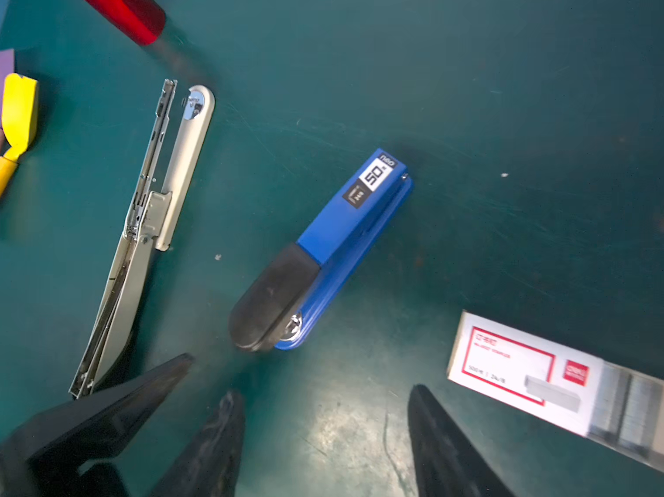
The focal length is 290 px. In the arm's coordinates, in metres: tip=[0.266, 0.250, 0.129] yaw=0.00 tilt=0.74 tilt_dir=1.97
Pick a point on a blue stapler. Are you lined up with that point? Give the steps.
Blue stapler: pixel (284, 302)
Where the gripper would land, going straight down: (374, 348)
Offset right in the picture ≈ -0.039 m
Offset up in the picture ≈ 0.030 m
Picture right, in the arm's axes = (cos(yaw), sin(yaw)) = (cos(0.00), sin(0.00)) = (1.000, 0.000)
Picture up, in the arm's axes = (-sin(yaw), cos(yaw)) = (0.000, 1.000)
Move = offset right × picture right + offset up × picture up = -0.039 × (1.000, 0.000) + 0.030 × (0.000, 1.000) = (-0.039, 0.030) m
Goal = tip + move = (0.266, 0.250) + (-0.039, 0.030) = (0.227, 0.280) m
Length of the move = √((-0.039)² + 0.030²) = 0.049 m
Lined up (within 0.02 m)? 0.049 ≥ 0.02, so no
